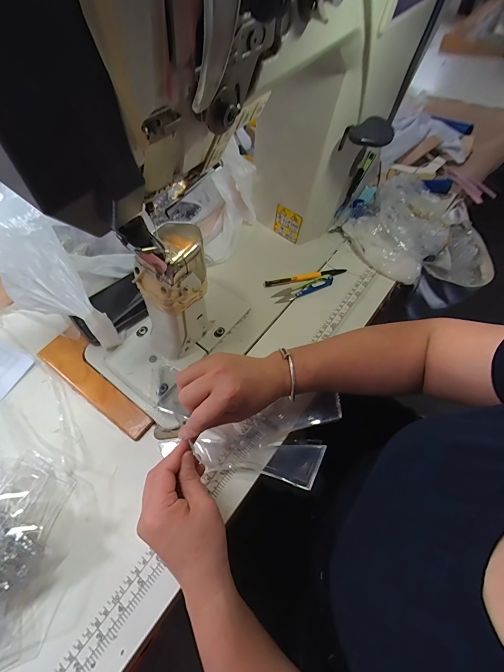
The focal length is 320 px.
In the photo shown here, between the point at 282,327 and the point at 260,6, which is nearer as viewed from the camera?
the point at 260,6

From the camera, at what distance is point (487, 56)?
122.1cm

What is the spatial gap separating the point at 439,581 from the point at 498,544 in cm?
4.4

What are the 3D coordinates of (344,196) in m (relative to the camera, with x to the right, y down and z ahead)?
(0.158, -0.239, 0.554)

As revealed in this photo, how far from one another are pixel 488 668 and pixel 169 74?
353mm

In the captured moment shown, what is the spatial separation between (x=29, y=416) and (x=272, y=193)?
19.58 inches

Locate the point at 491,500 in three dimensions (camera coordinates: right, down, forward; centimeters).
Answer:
(15.9, 10.9, 21.5)

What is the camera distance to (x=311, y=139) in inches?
17.33

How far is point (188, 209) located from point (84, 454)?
45.1 centimetres

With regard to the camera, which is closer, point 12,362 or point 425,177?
point 12,362

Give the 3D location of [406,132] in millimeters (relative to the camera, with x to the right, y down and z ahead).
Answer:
(348, -457, 727)

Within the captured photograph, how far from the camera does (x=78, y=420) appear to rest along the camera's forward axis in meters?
0.421

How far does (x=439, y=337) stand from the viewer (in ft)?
1.120

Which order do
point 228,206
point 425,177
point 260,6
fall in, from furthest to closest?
point 425,177
point 228,206
point 260,6

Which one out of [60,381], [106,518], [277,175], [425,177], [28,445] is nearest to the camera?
[106,518]

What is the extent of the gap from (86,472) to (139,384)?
0.117 meters

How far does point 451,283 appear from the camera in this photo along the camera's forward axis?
573 millimetres

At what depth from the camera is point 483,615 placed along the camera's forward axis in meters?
0.180

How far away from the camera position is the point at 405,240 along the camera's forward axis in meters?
0.494

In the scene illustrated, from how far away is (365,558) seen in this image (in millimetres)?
252

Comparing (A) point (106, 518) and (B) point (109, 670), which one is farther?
(A) point (106, 518)

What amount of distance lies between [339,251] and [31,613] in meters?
0.614

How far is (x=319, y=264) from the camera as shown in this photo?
581 mm
